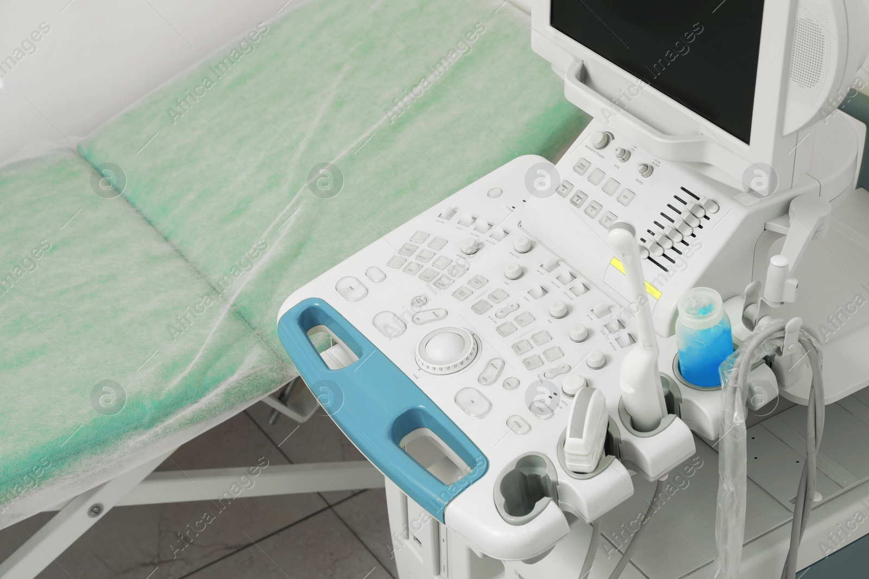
- For the plastic grip handle at (376,405), is its width over 0.057m? Return a boolean.
- True
- In this picture, how far from the camera is the rotary knob at (447,351)? (in m) A rough figure will do. Reply in plain English.
- Approximately 1.5m.
